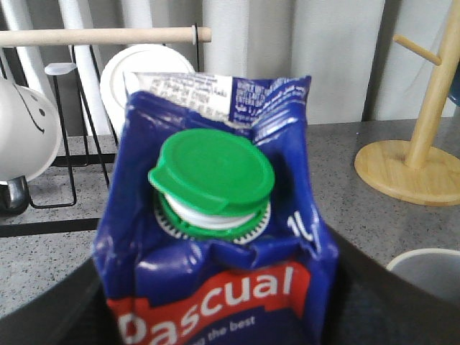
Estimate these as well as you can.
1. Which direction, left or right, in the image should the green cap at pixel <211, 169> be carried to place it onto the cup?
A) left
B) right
B
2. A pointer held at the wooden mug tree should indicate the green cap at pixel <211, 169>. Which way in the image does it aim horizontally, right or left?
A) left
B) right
A
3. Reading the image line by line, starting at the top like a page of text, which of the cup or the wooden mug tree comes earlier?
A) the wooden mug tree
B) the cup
A
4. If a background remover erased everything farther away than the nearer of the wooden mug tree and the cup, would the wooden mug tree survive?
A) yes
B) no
B
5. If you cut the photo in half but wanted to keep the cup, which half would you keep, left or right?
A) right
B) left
A
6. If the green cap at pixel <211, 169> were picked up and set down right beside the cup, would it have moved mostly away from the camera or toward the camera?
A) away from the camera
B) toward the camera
A
